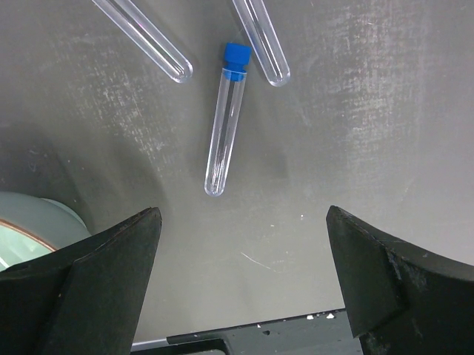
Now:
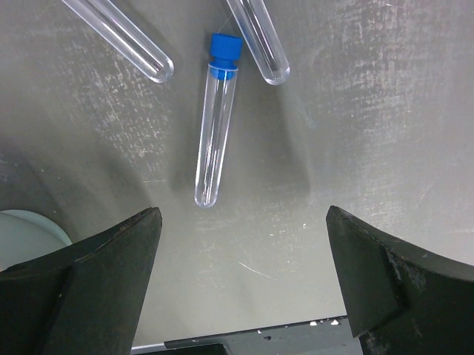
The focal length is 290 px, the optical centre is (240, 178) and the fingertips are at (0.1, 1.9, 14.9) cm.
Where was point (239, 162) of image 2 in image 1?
[244, 155]
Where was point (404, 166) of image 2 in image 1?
[389, 161]
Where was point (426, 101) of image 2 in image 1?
[404, 104]
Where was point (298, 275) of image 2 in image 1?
[296, 266]
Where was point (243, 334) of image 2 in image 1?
[243, 329]
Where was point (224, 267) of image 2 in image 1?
[227, 257]
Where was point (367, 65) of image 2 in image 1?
[354, 72]
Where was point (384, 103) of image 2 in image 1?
[369, 105]
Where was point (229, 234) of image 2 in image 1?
[234, 224]
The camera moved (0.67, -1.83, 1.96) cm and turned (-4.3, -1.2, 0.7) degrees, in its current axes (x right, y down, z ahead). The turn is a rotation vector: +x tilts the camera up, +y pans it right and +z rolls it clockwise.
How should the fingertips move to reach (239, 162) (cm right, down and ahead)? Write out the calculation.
Match in image 1: (244, 155)
Lens distortion: small
With the camera's turn undone = (244, 155) rotated by (4.3, 1.2, -0.7) degrees = (250, 133)
Parallax in y = 133 - 162 = -29 px
Pixels from centre = 133 - 178 = -45 px
Depth = (focal length · move down - pixels from centre · move ahead) / parallax = (290 · (-1.83) - (-45) · 1.96) / (-29) = (-530.7 - (-88.2)) / (-29) = -442.5 / (-29) = 15.3 cm
Right of the camera = (x - centre x) · depth / focal length = (239 - 240) · 15.3 / 290 = -0.1 cm
Down from the camera = (y - centre y) · depth / focal length = (162 - 178) · 15.3 / 290 = -0.8 cm
From the fingertips = (right, down, depth) - fingertips = (-0.1, -0.8, 15.3) - (0.1, 1.9, 14.9) = (-0.2, -2.7, 0.4) cm
Between the fingers? no
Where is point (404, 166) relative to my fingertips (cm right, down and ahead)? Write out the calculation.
Match in image 1: (389, 161)
Lens distortion: small
With the camera's turn undone = (389, 161) rotated by (4.3, 1.2, -0.7) degrees = (398, 137)
Parallax in y = 137 - 166 = -29 px
Pixels from centre = 137 - 178 = -41 px
Depth = (focal length · move down - pixels from centre · move ahead) / parallax = (290 · (-1.83) - (-41) · 1.96) / (-29) = (-530.7 - (-80.36)) / (-29) = -450.34 / (-29) = 15.5 cm
Right of the camera = (x - centre x) · depth / focal length = (404 - 240) · 15.5 / 290 = 8.8 cm
Down from the camera = (y - centre y) · depth / focal length = (166 - 178) · 15.5 / 290 = -0.6 cm
From the fingertips = (right, down, depth) - fingertips = (8.8, -0.6, 15.5) - (0.1, 1.9, 14.9) = (8.7, -2.5, 0.6) cm
Between the fingers? no
